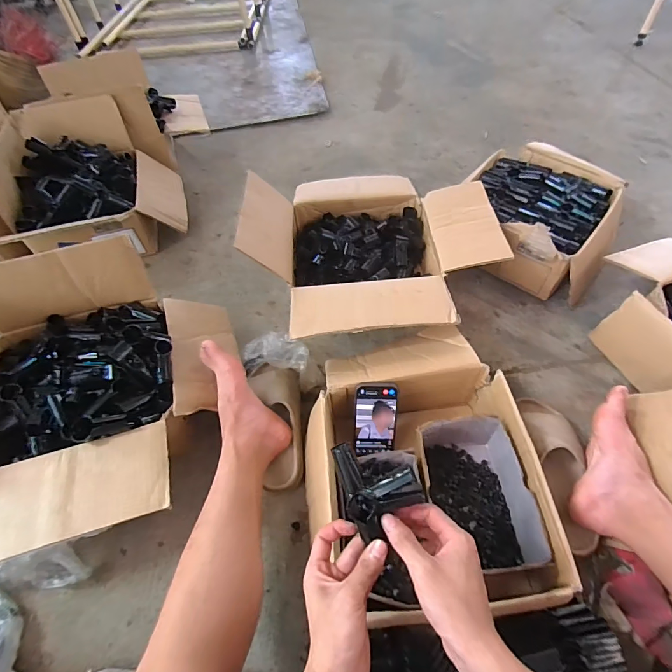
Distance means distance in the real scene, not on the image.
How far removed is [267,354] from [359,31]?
197.5 cm

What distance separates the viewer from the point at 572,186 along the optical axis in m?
0.94

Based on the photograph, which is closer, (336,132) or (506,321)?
(506,321)

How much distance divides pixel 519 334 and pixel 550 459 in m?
0.30

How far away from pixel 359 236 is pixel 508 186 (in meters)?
0.39

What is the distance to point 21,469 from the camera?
574 millimetres

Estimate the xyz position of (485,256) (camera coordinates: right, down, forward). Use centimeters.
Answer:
(29.7, -15.9, 75.9)

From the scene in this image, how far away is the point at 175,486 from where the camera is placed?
0.67m

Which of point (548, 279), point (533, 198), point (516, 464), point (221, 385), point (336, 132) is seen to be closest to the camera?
point (516, 464)

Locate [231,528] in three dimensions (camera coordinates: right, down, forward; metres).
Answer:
(-0.143, 0.264, 0.523)

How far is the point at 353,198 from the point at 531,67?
1424 millimetres

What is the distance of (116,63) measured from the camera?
116.4 cm

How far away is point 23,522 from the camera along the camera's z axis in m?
0.52

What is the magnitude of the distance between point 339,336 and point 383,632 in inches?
20.94

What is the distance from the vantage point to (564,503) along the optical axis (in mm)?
593

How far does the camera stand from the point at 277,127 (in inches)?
56.06

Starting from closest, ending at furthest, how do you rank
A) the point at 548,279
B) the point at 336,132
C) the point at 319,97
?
the point at 548,279, the point at 336,132, the point at 319,97

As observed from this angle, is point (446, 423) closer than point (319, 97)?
Yes

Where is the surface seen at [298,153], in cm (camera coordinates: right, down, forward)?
(-12.7, -62.3, 130.2)

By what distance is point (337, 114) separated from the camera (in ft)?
5.06

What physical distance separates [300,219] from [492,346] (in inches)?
21.34

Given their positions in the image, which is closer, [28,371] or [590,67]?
[28,371]

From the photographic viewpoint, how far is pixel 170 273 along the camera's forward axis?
93.8 cm
